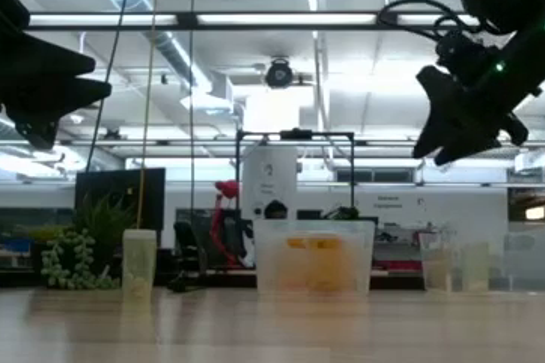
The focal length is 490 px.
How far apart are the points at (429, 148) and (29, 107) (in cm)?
39.7
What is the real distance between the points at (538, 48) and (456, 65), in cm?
9.2
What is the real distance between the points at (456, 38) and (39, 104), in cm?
41.6
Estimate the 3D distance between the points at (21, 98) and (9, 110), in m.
0.014
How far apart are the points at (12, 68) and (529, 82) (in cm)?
46.3
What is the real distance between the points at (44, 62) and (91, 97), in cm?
5.0
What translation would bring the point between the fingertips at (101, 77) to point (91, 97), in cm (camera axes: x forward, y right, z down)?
1.3, -1.5, 1.3
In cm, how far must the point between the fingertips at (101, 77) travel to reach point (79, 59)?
2.5
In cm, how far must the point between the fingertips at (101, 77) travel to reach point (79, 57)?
2.5
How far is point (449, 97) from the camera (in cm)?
47.8
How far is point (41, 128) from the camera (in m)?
0.438
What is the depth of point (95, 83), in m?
0.427
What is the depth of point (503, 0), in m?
0.505
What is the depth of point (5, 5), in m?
0.419
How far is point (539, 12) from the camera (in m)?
0.490
